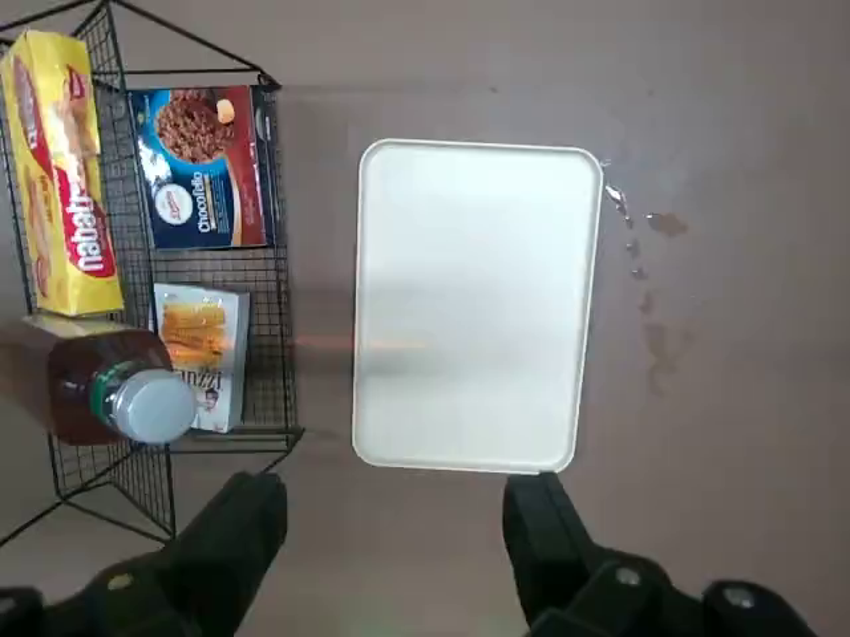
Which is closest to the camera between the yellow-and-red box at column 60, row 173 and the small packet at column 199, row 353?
the yellow-and-red box
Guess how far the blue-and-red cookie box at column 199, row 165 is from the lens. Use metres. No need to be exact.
0.51 metres
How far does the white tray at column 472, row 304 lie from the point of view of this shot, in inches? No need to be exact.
23 inches
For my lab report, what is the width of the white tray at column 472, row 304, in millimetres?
271 millimetres
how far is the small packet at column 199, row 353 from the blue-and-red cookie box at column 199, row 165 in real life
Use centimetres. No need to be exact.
20 centimetres
